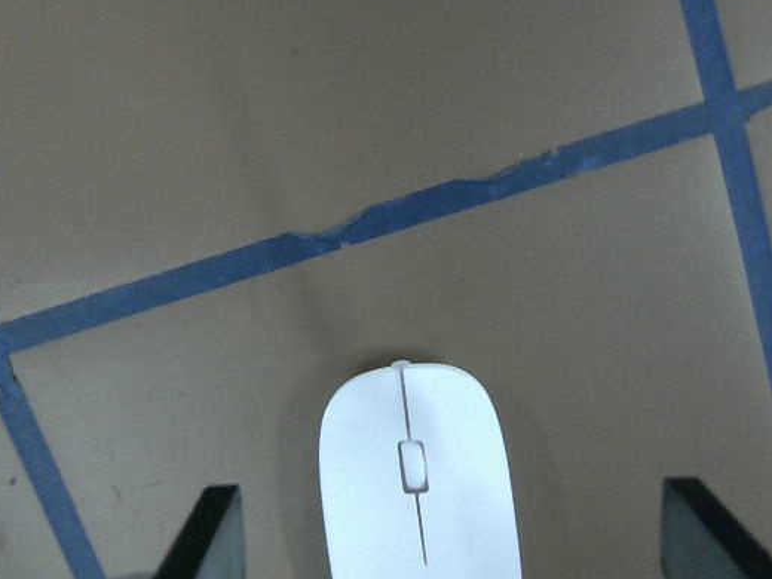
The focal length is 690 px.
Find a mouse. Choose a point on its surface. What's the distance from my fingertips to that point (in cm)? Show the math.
Where the fingertips would meet: at (447, 496), depth ~ 16.0 cm
Mouse: at (417, 506), depth ~ 20.5 cm
Ahead = object depth - fingertip depth = 20.5 - 16.0 = 4.5 cm
Right of the fingertips ~ -0.5 cm
Down from the fingertips ~ 1.9 cm
Total distance = sqrt(ahead**2 + right**2 + down**2) = sqrt(4.5**2 + (-0.5)**2 + 1.9**2) = 4.9 cm
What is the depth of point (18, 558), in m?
0.230
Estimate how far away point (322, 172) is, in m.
0.210
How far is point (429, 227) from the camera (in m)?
0.213
